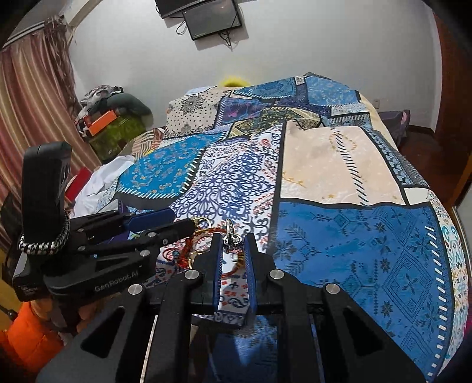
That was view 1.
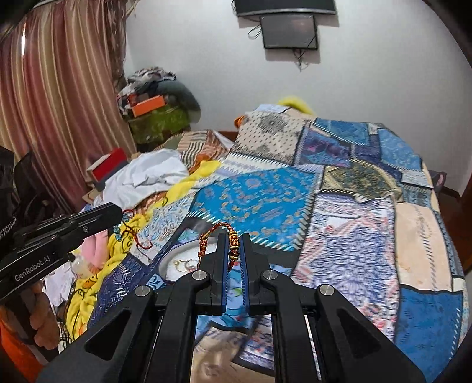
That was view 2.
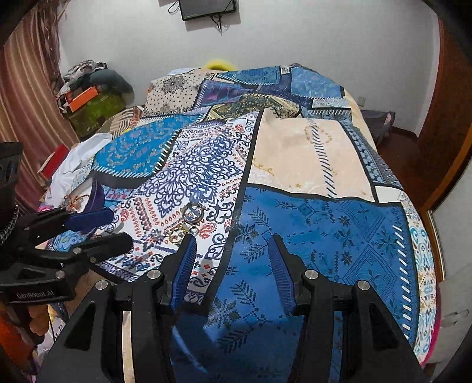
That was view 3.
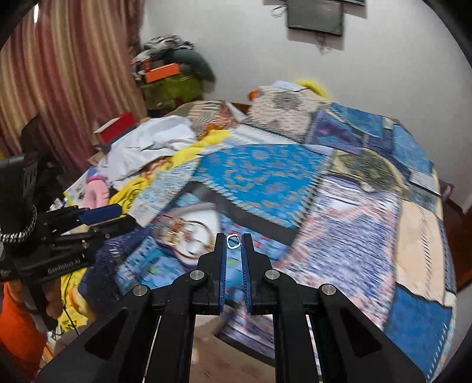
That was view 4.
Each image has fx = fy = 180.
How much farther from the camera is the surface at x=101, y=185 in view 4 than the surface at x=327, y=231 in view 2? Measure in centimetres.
31.0 centimetres

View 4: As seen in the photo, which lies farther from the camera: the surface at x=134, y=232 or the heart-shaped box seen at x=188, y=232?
The surface at x=134, y=232

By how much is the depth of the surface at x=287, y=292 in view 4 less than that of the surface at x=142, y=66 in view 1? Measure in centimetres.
115.7 centimetres

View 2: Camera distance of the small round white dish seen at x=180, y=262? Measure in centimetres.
About 24.3 centimetres

